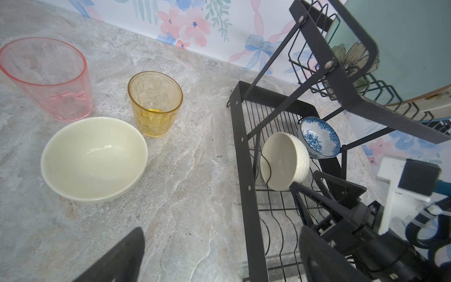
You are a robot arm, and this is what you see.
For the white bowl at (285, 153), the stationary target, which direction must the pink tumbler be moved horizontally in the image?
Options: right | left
right
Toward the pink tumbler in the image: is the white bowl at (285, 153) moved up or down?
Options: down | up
up
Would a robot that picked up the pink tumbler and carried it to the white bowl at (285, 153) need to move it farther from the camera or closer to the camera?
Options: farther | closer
farther
